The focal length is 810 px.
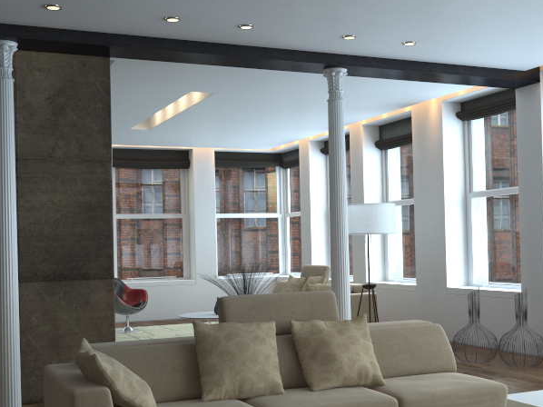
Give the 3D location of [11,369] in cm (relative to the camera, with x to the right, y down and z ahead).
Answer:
(-201, 128, 631)

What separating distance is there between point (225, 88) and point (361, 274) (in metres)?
4.15

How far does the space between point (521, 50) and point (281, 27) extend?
2.40 m

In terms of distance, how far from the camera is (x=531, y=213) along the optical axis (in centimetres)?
846

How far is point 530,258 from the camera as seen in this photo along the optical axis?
27.8ft

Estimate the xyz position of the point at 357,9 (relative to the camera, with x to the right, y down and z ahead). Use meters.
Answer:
(0.64, -1.45, 6.05)

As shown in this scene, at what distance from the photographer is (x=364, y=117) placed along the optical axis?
11198 millimetres

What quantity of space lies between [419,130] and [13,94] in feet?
18.4

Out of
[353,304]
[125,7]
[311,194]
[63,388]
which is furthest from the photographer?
[311,194]

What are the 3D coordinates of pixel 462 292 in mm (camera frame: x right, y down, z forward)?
(2307, 1079, 9589)

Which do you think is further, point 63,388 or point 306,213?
point 306,213

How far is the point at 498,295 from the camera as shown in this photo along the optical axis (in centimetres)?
896

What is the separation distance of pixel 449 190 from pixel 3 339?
5.79 metres

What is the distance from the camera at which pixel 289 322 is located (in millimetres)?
4999

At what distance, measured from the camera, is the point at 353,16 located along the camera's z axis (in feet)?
20.5

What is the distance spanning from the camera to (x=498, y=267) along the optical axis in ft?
31.1

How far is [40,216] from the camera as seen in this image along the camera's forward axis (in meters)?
6.76

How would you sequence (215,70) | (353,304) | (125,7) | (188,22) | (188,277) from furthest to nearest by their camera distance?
(188,277)
(353,304)
(215,70)
(188,22)
(125,7)

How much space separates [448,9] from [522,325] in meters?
3.37

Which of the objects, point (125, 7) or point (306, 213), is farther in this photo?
point (306, 213)

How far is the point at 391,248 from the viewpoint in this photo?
38.5 feet

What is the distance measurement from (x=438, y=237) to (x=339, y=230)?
2974 mm

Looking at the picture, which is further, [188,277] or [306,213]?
[188,277]
